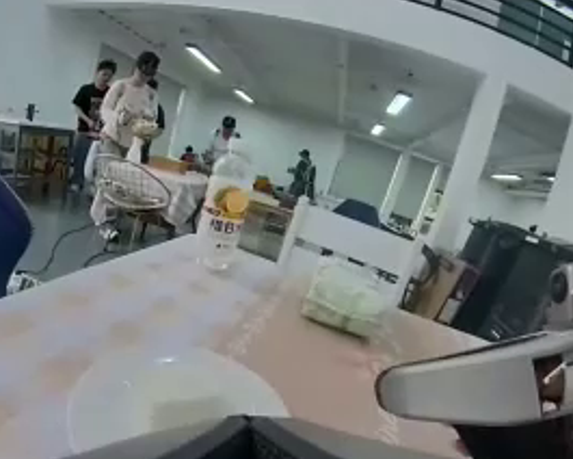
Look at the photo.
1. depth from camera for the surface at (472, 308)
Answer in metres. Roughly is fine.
Looks like 2.15m.
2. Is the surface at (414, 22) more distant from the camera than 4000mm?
Nope.
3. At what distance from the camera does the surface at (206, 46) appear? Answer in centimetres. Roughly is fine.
Somewhere near 431cm.
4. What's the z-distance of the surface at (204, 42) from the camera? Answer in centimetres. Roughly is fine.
424cm.
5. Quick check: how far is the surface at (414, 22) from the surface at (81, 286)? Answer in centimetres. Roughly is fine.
I'd say 343cm.
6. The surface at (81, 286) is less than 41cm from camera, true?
Yep.
